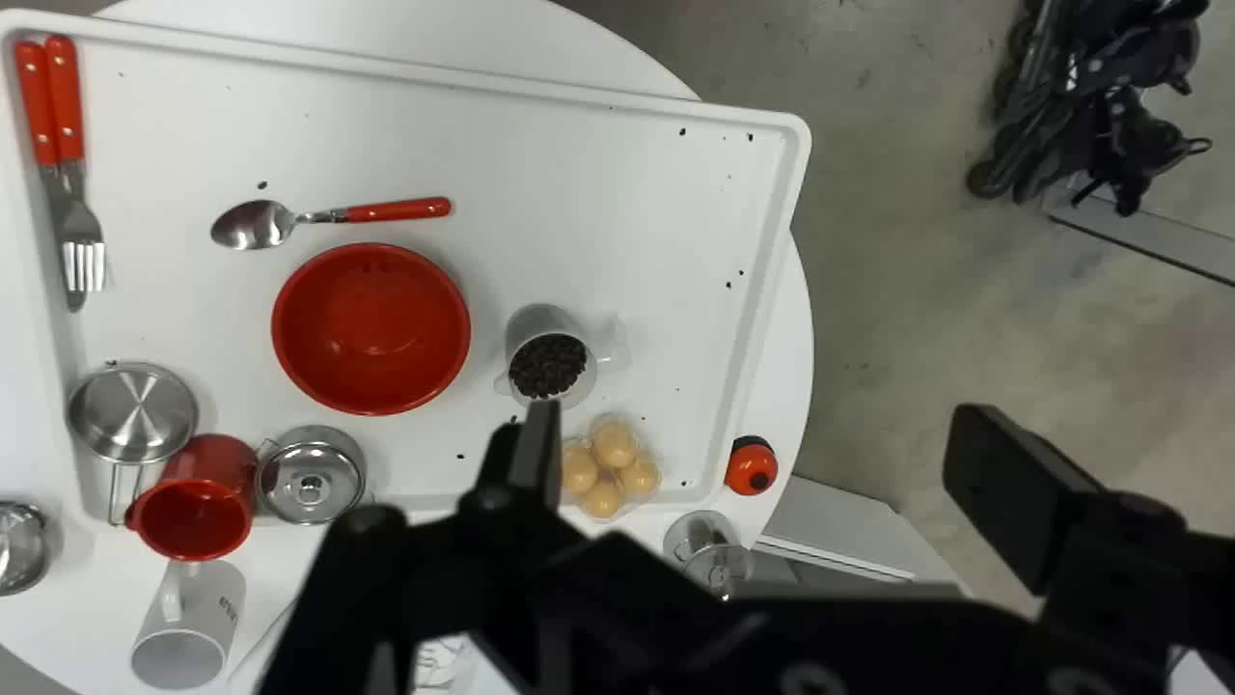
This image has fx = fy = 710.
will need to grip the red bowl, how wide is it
17 cm or so.
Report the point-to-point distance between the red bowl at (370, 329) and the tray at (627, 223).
About 26 cm.
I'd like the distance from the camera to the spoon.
61 cm or so.
